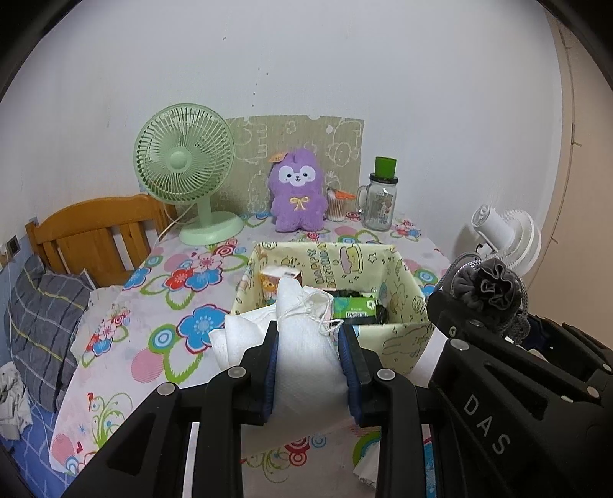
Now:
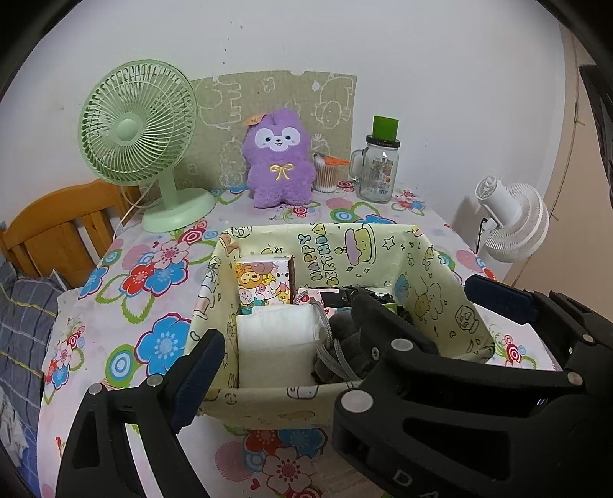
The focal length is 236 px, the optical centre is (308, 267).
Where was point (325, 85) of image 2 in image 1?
[337, 128]
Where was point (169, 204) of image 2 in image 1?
[205, 223]
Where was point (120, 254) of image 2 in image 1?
[161, 259]
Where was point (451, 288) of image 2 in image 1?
[410, 286]
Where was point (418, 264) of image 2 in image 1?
[392, 272]
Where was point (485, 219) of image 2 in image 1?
[481, 245]
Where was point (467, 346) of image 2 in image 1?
[419, 324]
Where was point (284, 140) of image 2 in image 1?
[302, 176]
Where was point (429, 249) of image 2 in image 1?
[399, 261]
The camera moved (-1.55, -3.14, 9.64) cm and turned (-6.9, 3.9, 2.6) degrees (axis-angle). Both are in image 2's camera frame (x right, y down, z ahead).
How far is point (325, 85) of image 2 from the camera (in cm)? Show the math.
Same point in image 1: (337, 128)
Lens distortion: too large to triangulate
Depth by eye ≈ 41.9 cm
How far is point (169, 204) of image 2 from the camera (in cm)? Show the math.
Same point in image 1: (205, 223)
Lens distortion: too large to triangulate
Depth by eye ≈ 41.1 cm
